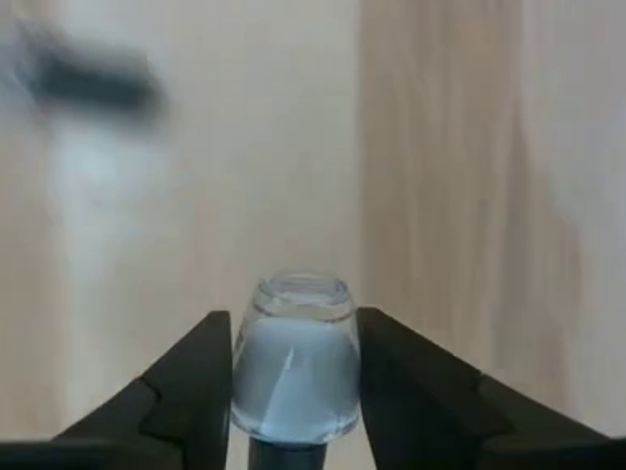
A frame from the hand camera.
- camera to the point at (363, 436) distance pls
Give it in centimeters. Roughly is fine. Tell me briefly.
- From where the picture was taken, the point at (363, 436) is about 17cm away.
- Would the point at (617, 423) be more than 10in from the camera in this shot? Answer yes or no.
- no
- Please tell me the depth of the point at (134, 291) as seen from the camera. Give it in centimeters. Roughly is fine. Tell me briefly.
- The z-distance from the camera to the point at (134, 291) is 16cm.
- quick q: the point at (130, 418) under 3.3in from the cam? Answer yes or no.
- yes
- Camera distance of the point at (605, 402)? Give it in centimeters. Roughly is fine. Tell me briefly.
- The point at (605, 402) has a depth from the camera of 17cm.
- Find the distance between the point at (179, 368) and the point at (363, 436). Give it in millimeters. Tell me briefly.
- The Euclidean distance from the point at (179, 368) to the point at (363, 436) measures 109mm.
